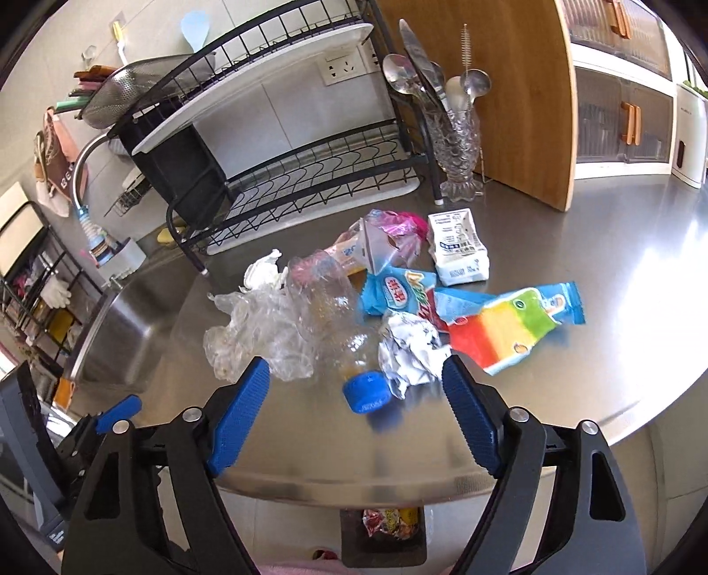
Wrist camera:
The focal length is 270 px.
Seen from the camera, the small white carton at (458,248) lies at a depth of 25.1 cm.
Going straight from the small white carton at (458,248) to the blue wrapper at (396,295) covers 8.0 cm.
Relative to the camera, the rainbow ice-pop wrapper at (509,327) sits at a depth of 16.6 cm.
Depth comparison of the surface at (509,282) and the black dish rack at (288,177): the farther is the black dish rack at (288,177).
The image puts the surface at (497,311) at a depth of 17.8 cm.
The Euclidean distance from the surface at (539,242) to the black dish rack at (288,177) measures 44.8 cm.
